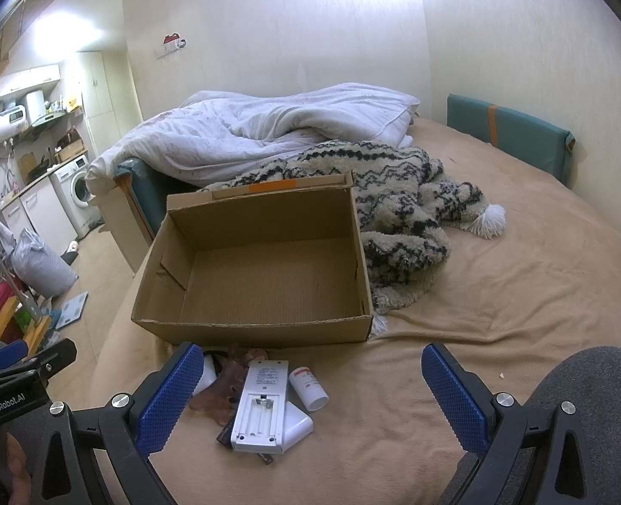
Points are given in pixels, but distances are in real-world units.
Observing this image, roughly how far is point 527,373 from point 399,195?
0.352 metres

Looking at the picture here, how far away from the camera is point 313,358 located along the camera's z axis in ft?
0.970

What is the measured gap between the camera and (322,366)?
0.286 metres

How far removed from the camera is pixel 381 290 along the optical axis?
13.54 inches

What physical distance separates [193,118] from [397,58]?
1397 millimetres

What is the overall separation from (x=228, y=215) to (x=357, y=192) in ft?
0.843

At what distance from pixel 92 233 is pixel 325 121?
2660 mm

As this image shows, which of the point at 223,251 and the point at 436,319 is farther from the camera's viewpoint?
the point at 223,251

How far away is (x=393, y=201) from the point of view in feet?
1.341

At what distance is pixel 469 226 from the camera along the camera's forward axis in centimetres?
44.3

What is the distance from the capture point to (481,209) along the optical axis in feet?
1.455

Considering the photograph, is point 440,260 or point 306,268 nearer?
point 440,260

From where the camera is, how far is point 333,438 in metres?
0.214

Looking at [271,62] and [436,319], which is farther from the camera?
[271,62]

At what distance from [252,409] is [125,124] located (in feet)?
12.601

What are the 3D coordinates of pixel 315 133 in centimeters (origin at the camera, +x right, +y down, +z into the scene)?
(1.4, -38.2, 78.2)

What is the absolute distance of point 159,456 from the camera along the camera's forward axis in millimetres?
193

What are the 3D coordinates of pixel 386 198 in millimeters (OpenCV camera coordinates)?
(127, -92, 422)

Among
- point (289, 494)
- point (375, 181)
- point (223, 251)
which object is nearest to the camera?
point (289, 494)

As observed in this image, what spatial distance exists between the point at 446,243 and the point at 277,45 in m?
1.665

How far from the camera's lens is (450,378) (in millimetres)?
76

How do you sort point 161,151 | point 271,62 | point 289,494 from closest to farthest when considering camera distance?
point 289,494 → point 161,151 → point 271,62

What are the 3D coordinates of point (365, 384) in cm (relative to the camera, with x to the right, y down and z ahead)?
(6.1, 14.5, 25.9)
